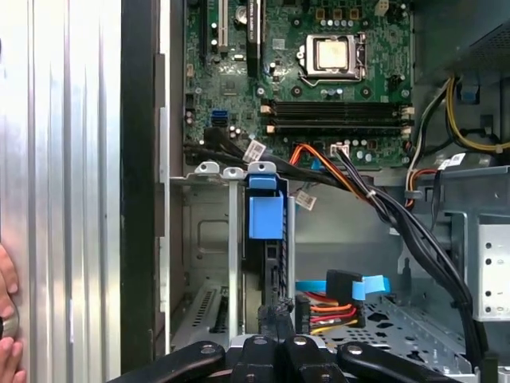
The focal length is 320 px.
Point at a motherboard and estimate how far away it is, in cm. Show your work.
Location: (284, 73)
Edges: (186, 84), (411, 84)
Span in pixels = 411 - 186 = 225 px
Real span ≈ 24.4 cm
Depth = focal length * real span / span in pixels = 320 * 24.4 / 225 = 34.7 cm
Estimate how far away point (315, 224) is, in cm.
35.5
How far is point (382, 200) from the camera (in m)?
0.285
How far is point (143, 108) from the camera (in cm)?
17.8
